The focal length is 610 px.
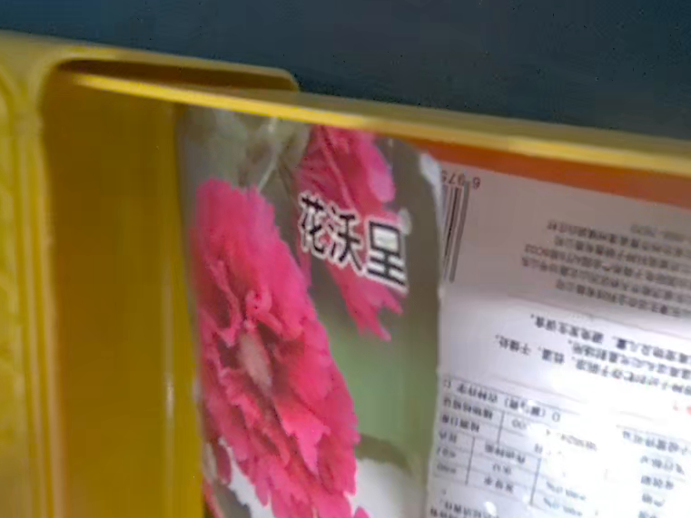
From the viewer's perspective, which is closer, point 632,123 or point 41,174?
point 41,174

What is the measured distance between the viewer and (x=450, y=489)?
0.14m

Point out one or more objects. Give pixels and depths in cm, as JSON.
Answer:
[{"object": "white label", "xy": [605, 402], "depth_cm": 12.1}]

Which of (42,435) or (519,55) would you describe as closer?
(42,435)

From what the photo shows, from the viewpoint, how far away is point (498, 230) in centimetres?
12.5

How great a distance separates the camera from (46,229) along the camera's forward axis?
10.2cm

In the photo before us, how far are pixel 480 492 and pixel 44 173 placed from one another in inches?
4.09

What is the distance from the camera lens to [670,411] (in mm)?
117

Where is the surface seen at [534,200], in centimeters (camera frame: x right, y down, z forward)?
(3.9, -1.1, 12.2)

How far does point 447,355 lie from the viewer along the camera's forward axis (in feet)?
0.43

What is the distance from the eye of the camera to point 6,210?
0.317 ft

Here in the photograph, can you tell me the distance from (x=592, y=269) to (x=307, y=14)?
9.3 centimetres

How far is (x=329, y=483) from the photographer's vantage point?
4.20 inches

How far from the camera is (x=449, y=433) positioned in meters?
0.13

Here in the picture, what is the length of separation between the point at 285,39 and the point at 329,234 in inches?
3.33

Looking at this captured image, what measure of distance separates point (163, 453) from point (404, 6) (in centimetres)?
13.8

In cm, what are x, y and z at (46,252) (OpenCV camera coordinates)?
(-4.8, -0.1, 10.3)

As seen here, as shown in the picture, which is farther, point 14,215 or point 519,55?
point 519,55
